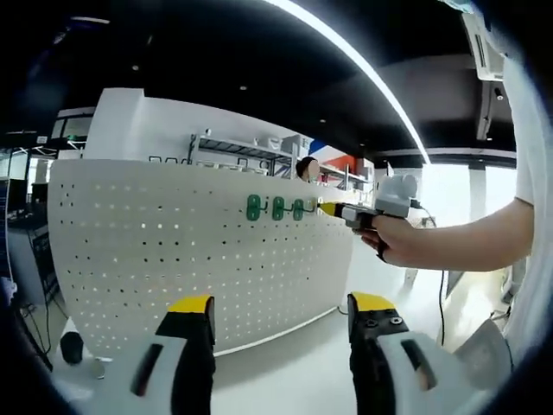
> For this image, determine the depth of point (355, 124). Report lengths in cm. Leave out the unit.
316.7
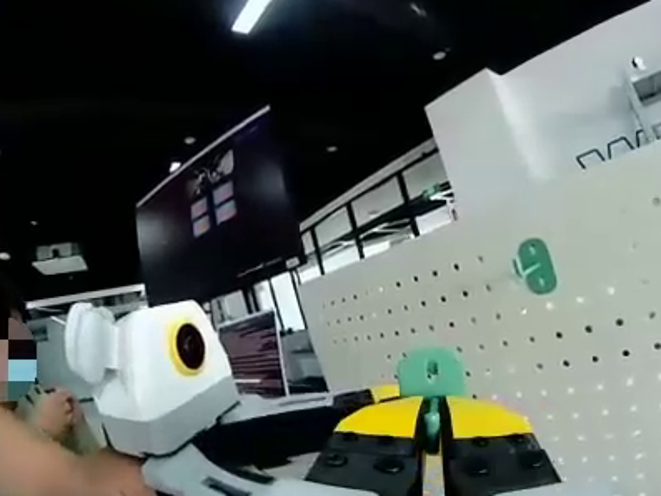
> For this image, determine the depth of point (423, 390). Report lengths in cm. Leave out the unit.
12.0
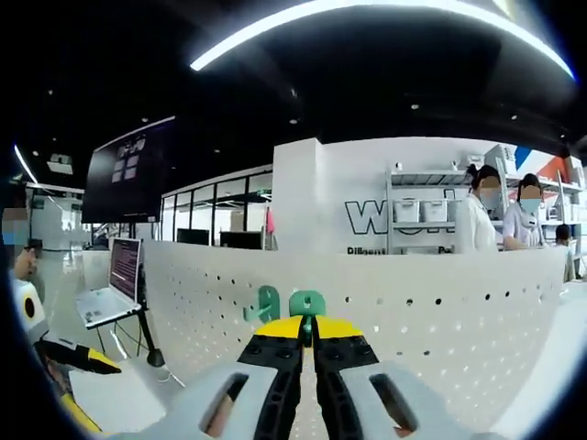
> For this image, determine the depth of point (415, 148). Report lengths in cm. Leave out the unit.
226.5
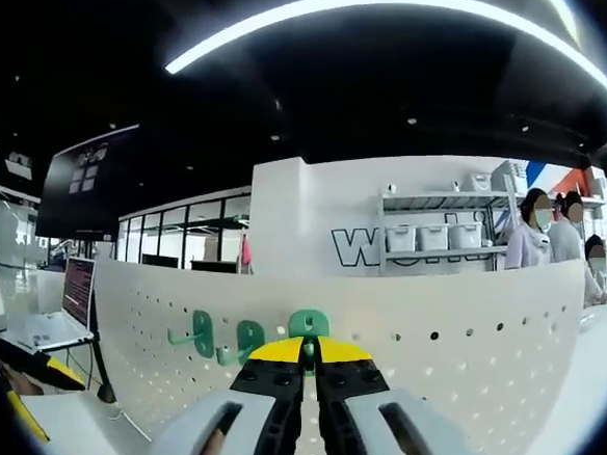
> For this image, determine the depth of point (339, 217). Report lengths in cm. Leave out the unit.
274.3
